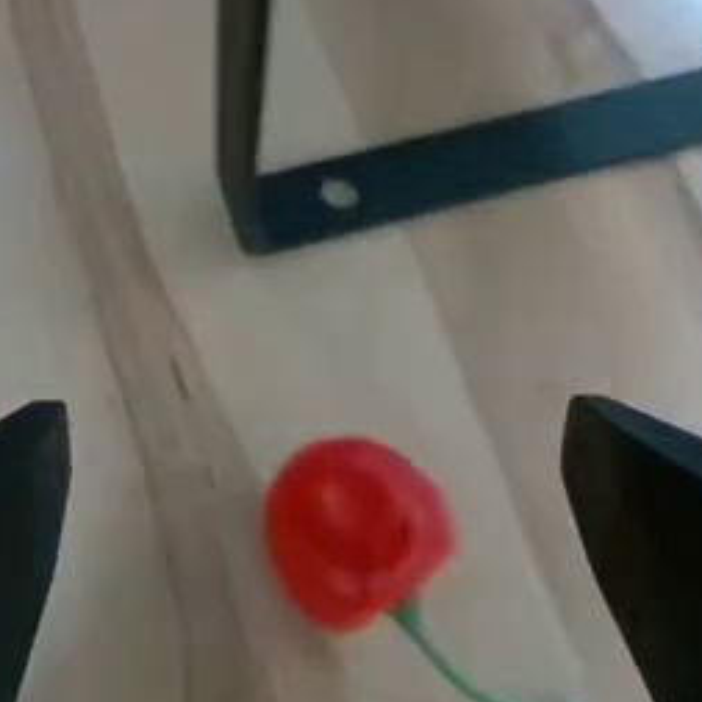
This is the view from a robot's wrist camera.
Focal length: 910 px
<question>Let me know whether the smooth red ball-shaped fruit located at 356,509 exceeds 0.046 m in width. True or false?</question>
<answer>False.</answer>
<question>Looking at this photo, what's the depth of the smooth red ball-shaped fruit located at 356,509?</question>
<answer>The camera is 4.7 in from the smooth red ball-shaped fruit located at 356,509.</answer>
